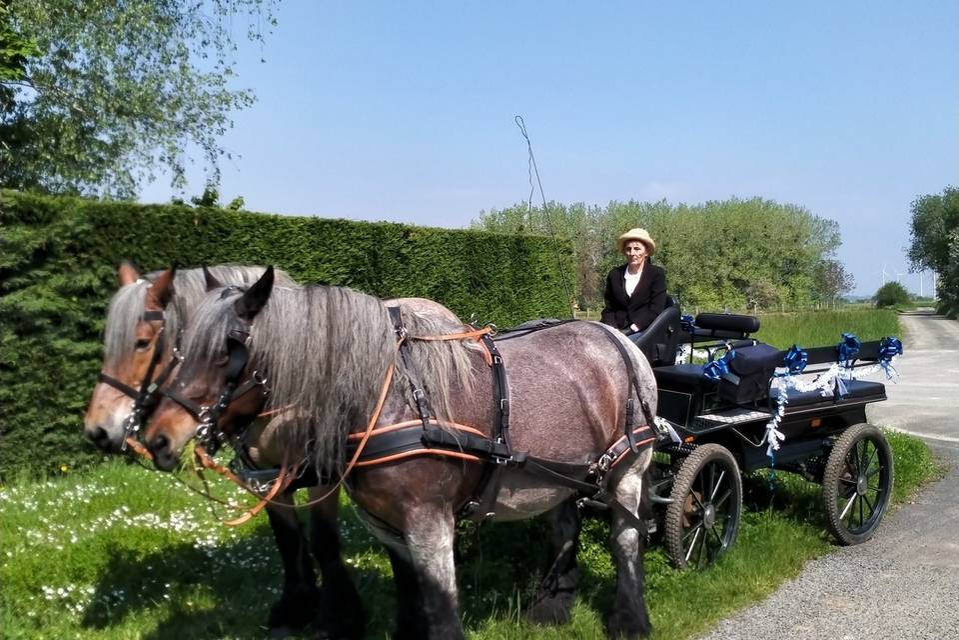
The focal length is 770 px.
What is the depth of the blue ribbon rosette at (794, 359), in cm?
505.9
